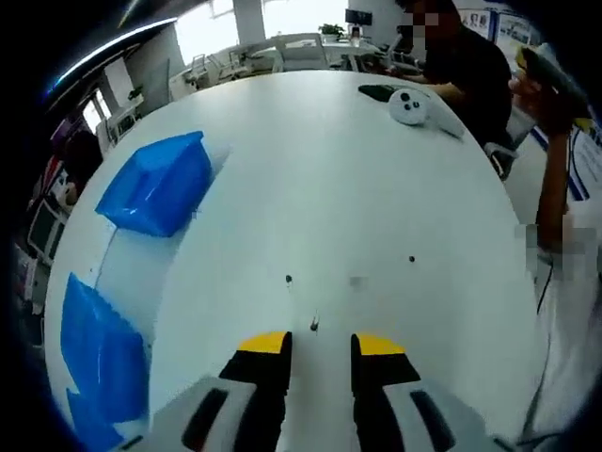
[INFO] the resistor located at 314,325 → the spot at pixel 435,131 length: 33.3 cm
[INFO] line length the table located at 375,188 to the spot at pixel 384,282: 9.3 cm
[INFO] the spot at pixel 260,303 ↔ the spot at pixel 382,99 distance: 39.4 cm
